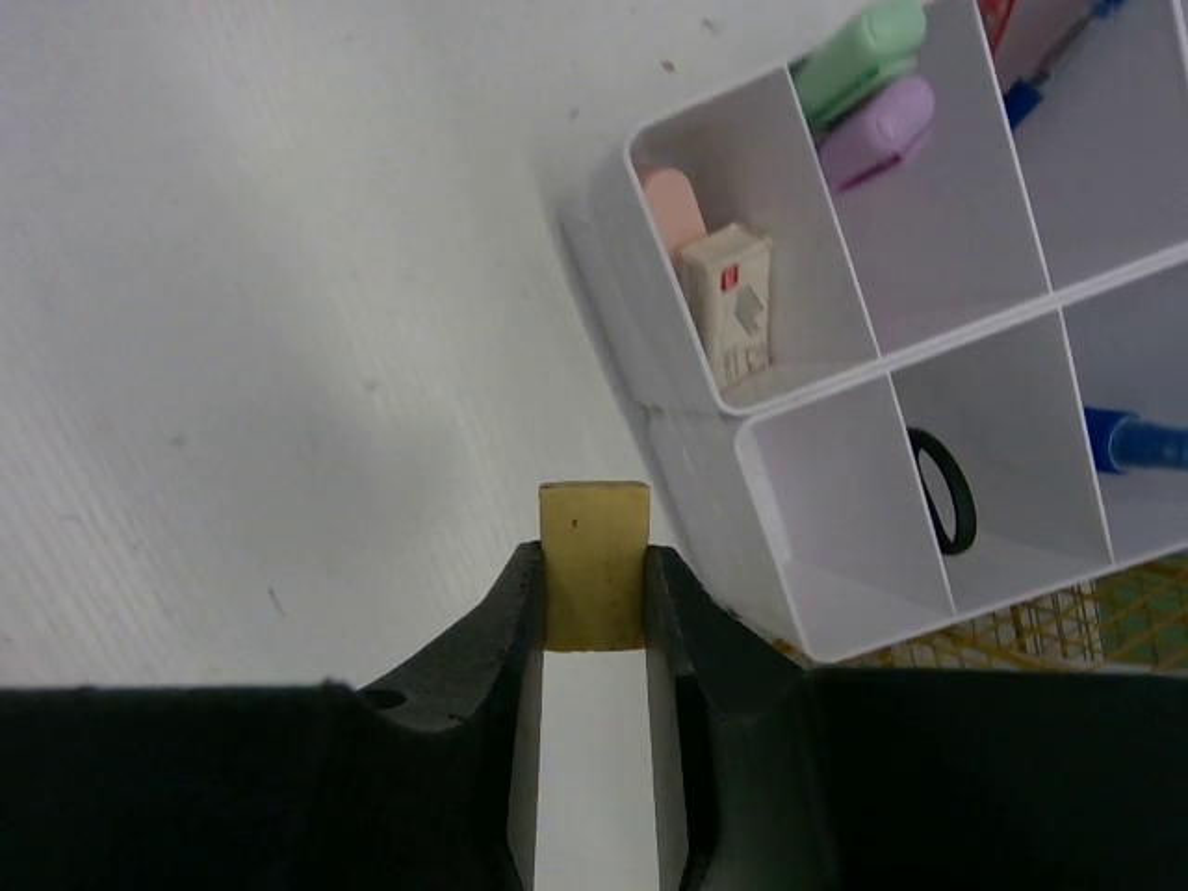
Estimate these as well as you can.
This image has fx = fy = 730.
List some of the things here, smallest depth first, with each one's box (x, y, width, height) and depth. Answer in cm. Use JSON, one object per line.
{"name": "green highlighter", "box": [793, 0, 133, 130], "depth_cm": 18.6}
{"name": "purple highlighter", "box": [819, 74, 117, 119], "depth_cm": 19.1}
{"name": "blue marker", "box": [1004, 0, 121, 130], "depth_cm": 23.1}
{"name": "small white box", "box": [678, 225, 94, 165], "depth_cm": 24.0}
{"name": "pink eraser", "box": [637, 167, 70, 95], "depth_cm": 24.1}
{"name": "white compartment organizer", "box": [564, 0, 624, 661], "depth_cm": 24.3}
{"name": "black ring", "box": [908, 427, 68, 128], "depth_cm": 25.6}

